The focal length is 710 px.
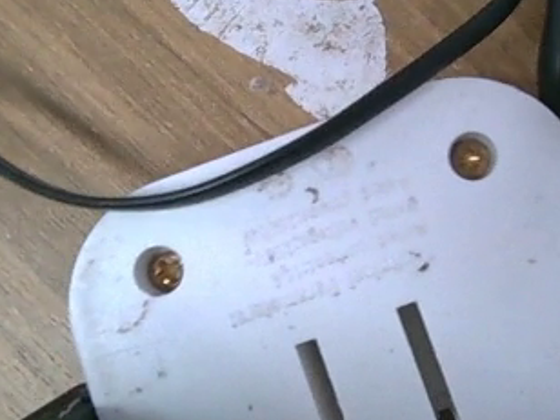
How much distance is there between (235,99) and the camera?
10.4cm

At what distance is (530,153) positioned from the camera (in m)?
0.082

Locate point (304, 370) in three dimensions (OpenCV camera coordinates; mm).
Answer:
(3, 18, 83)

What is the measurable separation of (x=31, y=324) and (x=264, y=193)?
0.138ft

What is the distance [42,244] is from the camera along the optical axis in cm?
10.7

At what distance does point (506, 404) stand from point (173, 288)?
0.041 meters

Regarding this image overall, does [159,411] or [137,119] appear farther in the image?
[137,119]

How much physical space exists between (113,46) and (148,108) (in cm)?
1.1

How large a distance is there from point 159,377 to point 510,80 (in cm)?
6.1

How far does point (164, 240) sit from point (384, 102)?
0.031 m

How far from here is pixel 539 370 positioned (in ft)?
0.260

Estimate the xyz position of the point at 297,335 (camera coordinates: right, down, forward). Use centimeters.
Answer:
(0.2, 1.4, 8.3)

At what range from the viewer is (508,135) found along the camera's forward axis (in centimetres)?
8.3

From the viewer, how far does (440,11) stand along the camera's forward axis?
100 mm

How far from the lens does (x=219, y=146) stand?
0.342 ft

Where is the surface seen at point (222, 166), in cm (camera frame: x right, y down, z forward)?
(-0.7, -0.5, 8.9)

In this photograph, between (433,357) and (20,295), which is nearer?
(433,357)

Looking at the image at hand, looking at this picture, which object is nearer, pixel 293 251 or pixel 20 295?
pixel 293 251

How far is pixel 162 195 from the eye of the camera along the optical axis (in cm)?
8.9

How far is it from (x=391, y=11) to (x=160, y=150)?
1.53 inches

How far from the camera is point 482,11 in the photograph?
3.67 inches
